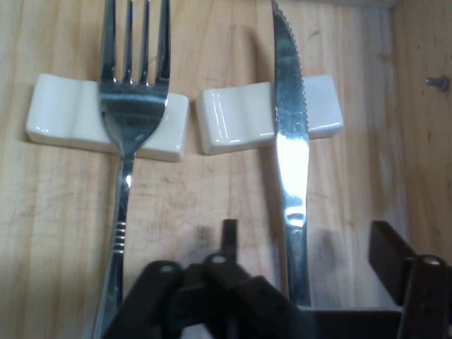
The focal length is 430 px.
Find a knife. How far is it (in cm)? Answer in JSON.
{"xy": [292, 138], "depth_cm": 22.1}
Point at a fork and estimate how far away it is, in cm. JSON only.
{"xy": [132, 107], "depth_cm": 20.2}
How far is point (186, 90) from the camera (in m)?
0.231
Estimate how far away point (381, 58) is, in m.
0.255
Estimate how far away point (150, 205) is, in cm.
21.5
